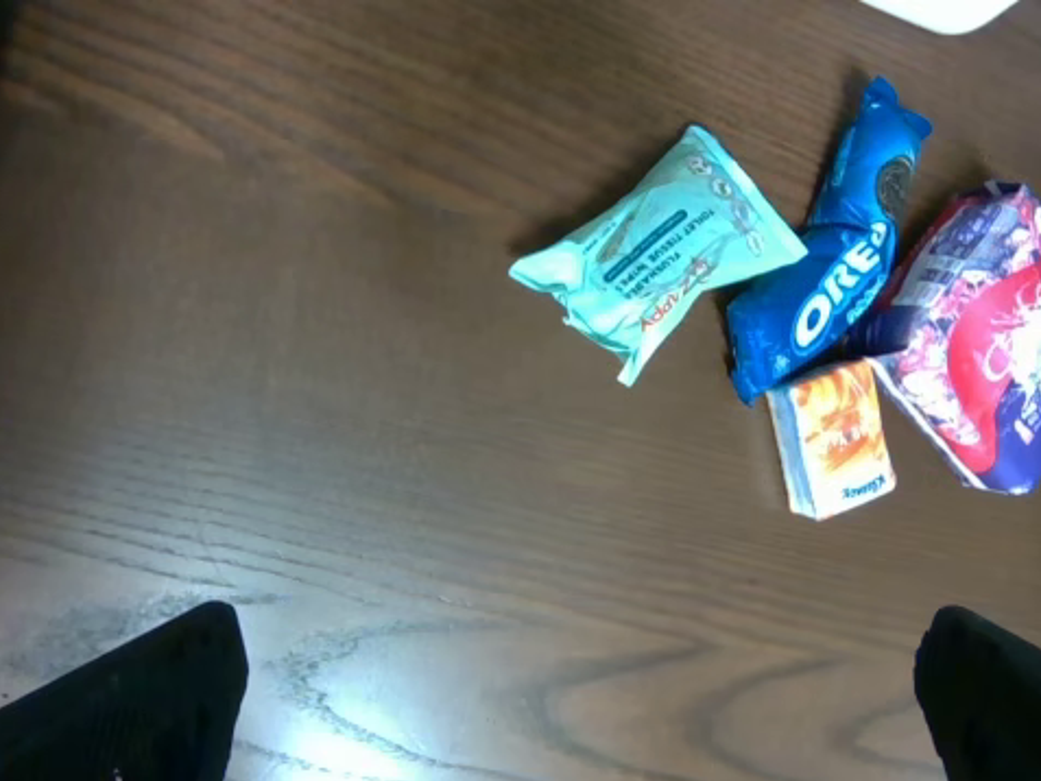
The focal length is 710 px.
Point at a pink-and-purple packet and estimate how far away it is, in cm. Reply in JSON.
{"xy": [996, 339], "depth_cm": 35.2}
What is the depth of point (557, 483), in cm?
35.1
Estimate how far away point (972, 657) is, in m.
0.08
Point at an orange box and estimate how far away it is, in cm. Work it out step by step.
Position in the image: (836, 461)
Edges: (817, 374), (846, 508)
Size in pixels = √((846 − 817)² + (508 − 374)²) = 137 px
Physical size ≈ 7.1 cm
Depth = focal length × physical size / size in pixels = 710 × 7.1 / 137 = 36.8 cm
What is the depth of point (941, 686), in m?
0.09
